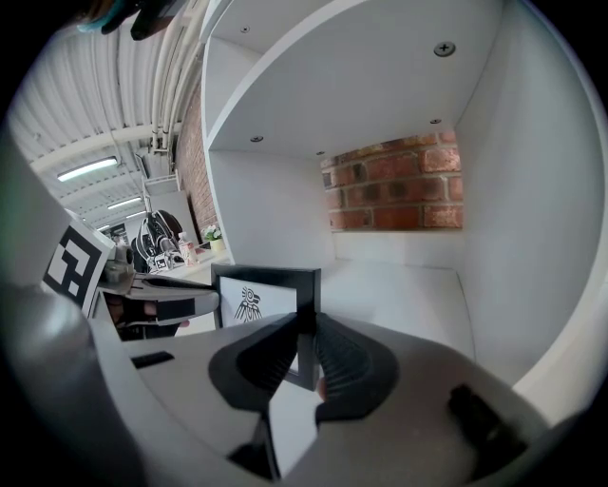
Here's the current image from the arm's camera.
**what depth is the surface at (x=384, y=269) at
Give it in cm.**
about 25.1 centimetres

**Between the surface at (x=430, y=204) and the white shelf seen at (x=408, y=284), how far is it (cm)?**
about 19.1 centimetres

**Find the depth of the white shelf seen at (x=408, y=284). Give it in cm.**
about 19.4 centimetres

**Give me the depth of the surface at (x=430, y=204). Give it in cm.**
about 25.0 centimetres

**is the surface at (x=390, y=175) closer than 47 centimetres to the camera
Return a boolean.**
true

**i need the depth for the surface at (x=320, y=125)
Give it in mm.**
about 137 millimetres

